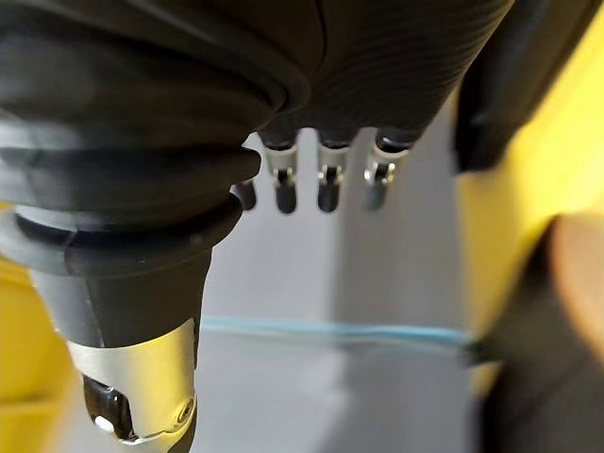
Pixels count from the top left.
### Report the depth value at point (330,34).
0.060 meters

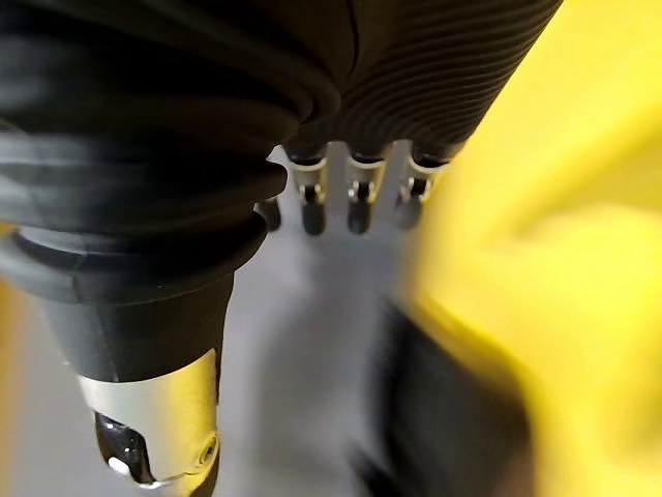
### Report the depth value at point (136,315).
0.069 meters

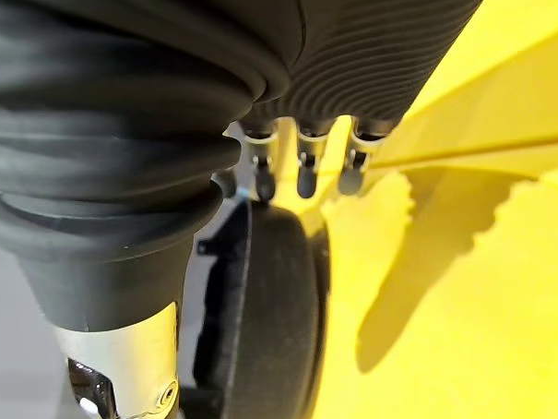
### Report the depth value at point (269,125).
0.128 meters

